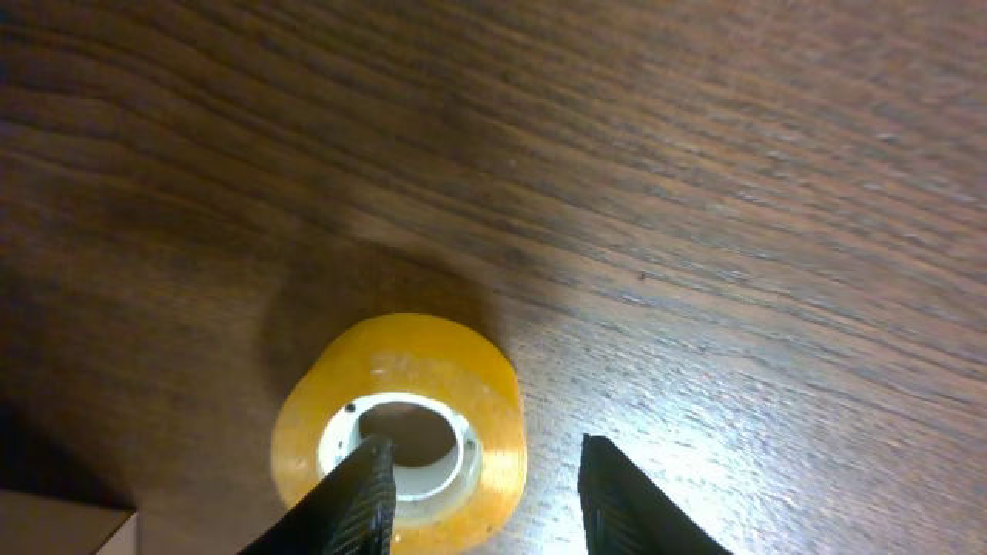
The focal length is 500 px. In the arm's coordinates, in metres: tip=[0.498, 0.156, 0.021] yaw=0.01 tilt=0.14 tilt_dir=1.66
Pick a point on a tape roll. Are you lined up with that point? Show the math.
Tape roll: pixel (412, 359)
Spot straight below the gripper: (488, 431)
Gap right in the picture ≈ -0.015 m
Gap up in the picture ≈ 0.015 m
Picture right, in the arm's axes = (cos(yaw), sin(yaw)) = (cos(0.01), sin(0.01)) = (1.000, 0.010)
Picture up, in the arm's axes = (-sin(yaw), cos(yaw)) = (-0.010, 1.000)
Move = gap right * picture right + gap up * picture up = -0.015 * (1.000, 0.010) + 0.015 * (-0.010, 1.000) = (-0.015, 0.015) m
New position = tip + move = (0.498, 0.156) + (-0.015, 0.015) = (0.483, 0.171) m
Length of the move = sqrt((-0.015)^2 + 0.015^2) = 0.021 m
Lined up (within 0.02 m)? 0.021 >= 0.02, so no
